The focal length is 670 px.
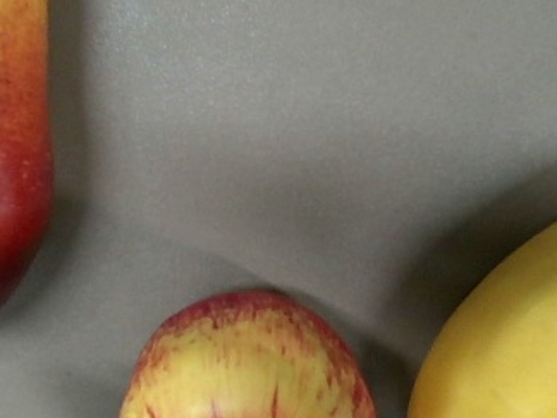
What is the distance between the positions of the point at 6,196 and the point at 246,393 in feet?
0.25

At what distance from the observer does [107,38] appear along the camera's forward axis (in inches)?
7.91

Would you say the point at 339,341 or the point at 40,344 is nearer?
the point at 339,341

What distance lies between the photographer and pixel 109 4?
0.20 meters

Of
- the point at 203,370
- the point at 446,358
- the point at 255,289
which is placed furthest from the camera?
the point at 255,289

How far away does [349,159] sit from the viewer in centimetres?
20.6

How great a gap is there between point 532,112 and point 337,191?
6.3cm

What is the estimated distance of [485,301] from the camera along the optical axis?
0.19 meters

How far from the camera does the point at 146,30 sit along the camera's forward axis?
0.20m

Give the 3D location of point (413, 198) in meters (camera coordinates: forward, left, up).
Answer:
(0.209, -0.042, 0.003)

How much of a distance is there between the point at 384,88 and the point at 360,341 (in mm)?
80

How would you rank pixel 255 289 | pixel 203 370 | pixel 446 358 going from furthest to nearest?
pixel 255 289 > pixel 446 358 > pixel 203 370

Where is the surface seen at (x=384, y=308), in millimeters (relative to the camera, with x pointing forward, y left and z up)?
(214, -34, -32)

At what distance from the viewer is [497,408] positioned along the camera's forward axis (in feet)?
0.59

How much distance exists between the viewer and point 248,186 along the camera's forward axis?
0.21 meters

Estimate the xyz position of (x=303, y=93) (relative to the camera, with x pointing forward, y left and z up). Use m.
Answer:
(0.203, -0.007, 0.035)

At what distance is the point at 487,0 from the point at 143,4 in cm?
10.1

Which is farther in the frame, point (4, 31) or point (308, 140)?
point (308, 140)

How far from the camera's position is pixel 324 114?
20.4 cm

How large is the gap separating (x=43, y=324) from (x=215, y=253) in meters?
0.06

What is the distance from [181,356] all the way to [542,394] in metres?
0.10

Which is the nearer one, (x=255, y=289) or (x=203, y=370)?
(x=203, y=370)

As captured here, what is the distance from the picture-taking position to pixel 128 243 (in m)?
0.21
